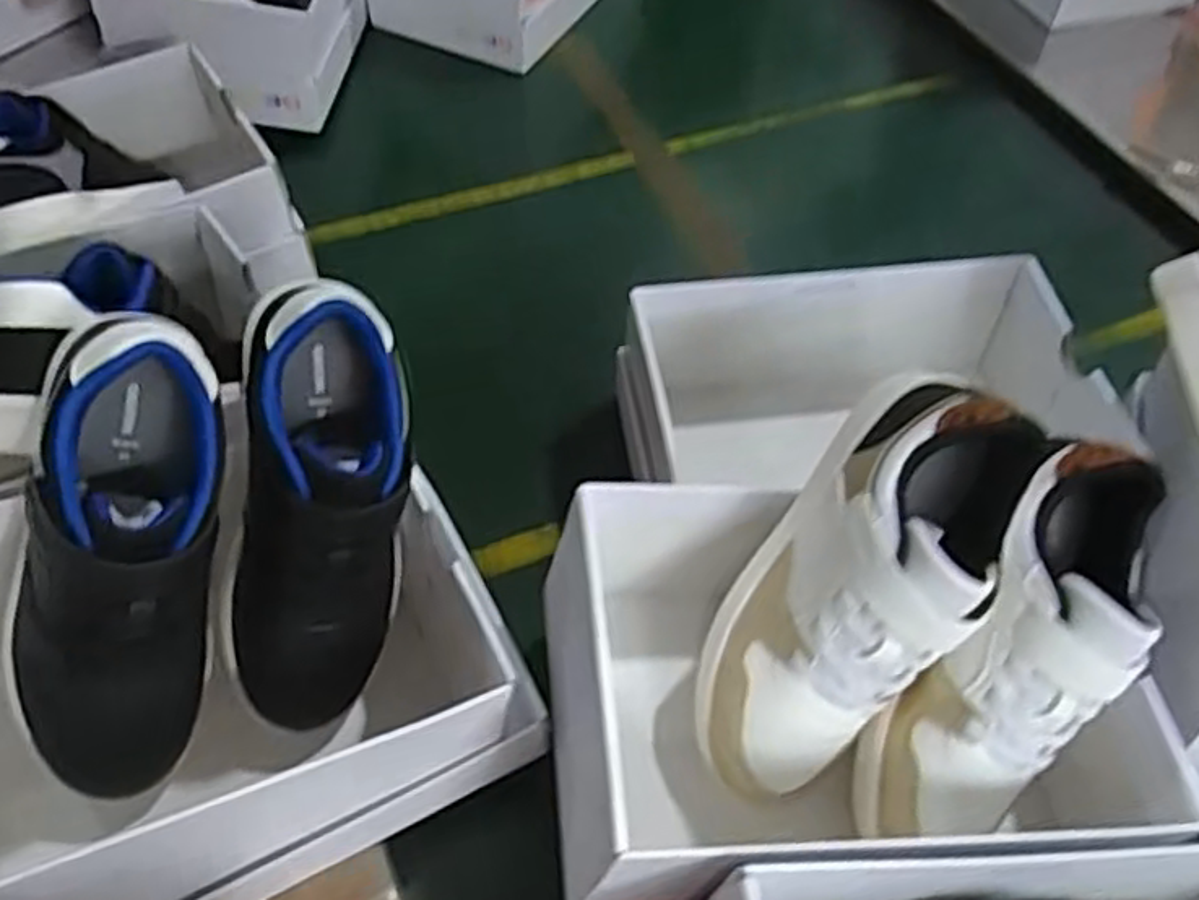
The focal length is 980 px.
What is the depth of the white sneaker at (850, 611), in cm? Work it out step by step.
Opposite edges: (1004, 401), (731, 789)
Actual size across the view: about 23.5 cm
Size in the image = sqrt((1004 - 731)^2 + (789 - 401)^2) = 474 px
Depth = focal length * actual size / size in the image = 980 * 23.5 / 474 = 48.6 cm
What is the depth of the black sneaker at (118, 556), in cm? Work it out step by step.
Opposite edges: (137, 312), (96, 797)
Actual size across the view: about 22.0 cm
Size in the image = sqrt((137 - 96)^2 + (797 - 312)^2) = 487 px
Depth = focal length * actual size / size in the image = 980 * 22.0 / 487 = 44.3 cm
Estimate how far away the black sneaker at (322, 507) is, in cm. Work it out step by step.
Opposite edges: (334, 281), (313, 734)
Actual size across the view: about 22.5 cm
Size in the image = sqrt((334 - 313)^2 + (734 - 281)^2) = 453 px
Depth = focal length * actual size / size in the image = 980 * 22.5 / 453 = 48.7 cm
